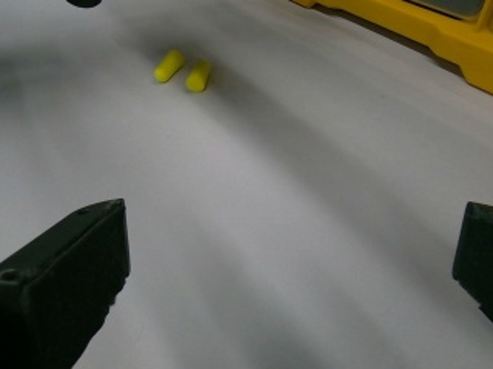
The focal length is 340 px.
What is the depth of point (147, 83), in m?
0.241
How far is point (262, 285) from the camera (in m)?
0.141
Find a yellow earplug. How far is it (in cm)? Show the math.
Location: (171, 63)
Endpoints: (155, 78), (181, 53)
Size in pixels = √((181 - 155)² + (78 - 53)²) = 36 px
Physical size ≈ 2.6 cm
Distance from the camera = focal length · physical size / size in pixels = 340 · 2.6 / 36 = 24.6 cm
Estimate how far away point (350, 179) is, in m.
0.168
